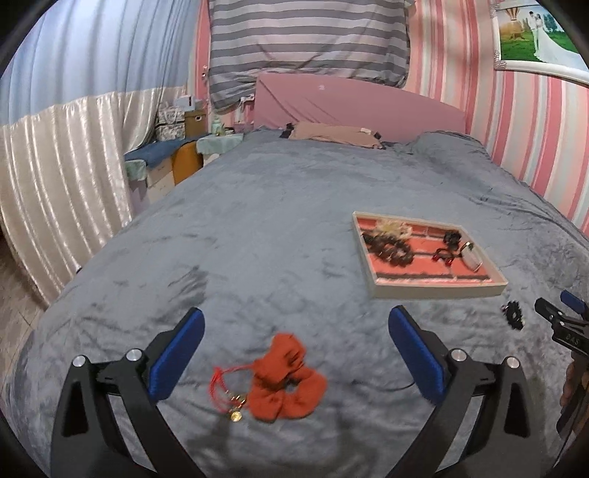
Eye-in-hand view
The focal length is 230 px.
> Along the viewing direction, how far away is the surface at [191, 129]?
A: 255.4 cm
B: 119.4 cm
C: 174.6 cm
C
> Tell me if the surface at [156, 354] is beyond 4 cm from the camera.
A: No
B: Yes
B
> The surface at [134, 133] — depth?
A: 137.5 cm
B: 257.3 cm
A
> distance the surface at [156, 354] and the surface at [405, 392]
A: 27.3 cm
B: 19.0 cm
A
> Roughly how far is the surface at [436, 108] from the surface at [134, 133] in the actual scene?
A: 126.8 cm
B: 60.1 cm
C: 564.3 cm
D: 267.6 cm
D
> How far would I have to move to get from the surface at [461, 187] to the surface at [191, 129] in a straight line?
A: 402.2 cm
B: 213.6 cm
B
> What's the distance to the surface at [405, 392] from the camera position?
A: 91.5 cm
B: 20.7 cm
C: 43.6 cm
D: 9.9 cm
B
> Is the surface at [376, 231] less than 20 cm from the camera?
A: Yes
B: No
B
